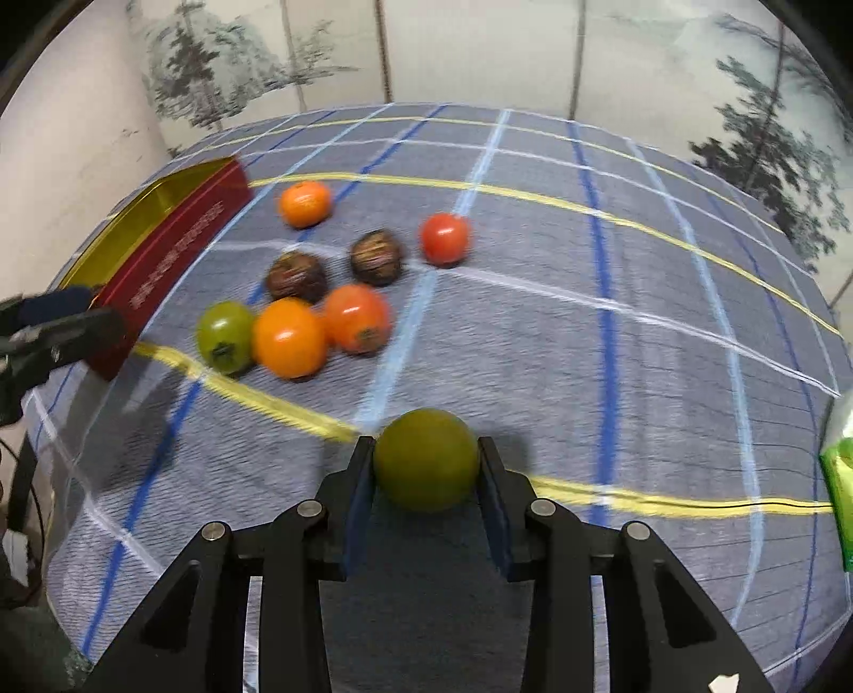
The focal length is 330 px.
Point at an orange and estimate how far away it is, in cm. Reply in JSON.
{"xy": [288, 335], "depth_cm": 13.4}
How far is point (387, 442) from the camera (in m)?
0.101
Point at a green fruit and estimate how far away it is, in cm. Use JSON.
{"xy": [425, 453], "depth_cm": 9.5}
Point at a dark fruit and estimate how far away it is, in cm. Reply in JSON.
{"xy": [297, 275], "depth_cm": 16.4}
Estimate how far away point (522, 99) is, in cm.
61.3
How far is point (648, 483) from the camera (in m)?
0.114
